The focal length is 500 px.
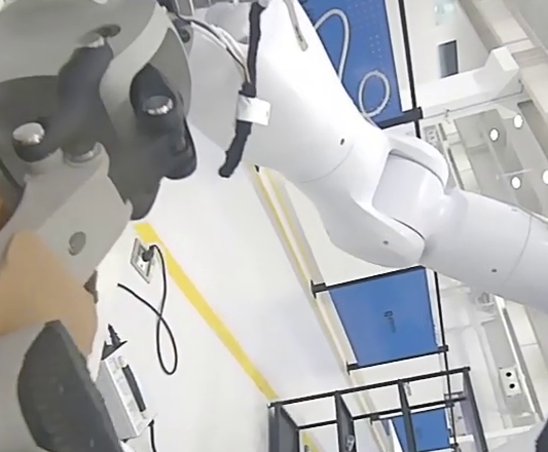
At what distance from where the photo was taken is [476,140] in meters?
6.15

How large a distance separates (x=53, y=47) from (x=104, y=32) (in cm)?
1.6

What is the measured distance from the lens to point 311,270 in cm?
441.3

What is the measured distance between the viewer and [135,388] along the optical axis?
138.5 centimetres

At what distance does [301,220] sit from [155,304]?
2551mm

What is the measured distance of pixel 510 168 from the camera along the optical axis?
5.94 metres

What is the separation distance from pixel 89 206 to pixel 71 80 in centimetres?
3.3

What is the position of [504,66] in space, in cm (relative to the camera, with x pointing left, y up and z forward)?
(-259.2, 179.7, 578.2)

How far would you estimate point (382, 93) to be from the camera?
3325mm

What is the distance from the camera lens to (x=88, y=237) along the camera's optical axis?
0.13 m

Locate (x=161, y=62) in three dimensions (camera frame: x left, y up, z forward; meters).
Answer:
(0.034, 0.049, 0.166)

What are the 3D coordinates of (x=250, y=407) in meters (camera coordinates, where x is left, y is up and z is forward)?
(0.128, -0.906, 2.394)

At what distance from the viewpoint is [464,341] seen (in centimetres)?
516.8

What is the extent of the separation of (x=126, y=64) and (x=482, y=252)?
0.41 metres

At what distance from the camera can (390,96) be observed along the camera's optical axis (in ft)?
10.94

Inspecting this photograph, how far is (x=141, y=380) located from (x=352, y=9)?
7.876 feet

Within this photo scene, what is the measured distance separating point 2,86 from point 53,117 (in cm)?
2.6

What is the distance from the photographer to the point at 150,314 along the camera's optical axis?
175.2cm
